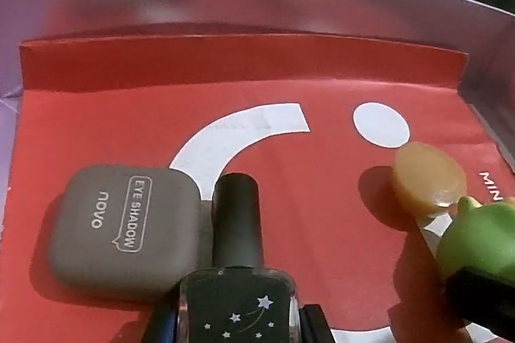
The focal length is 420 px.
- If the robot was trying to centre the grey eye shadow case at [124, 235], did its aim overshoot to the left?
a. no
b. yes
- a
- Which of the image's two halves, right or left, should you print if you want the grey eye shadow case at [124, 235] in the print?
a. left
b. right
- a
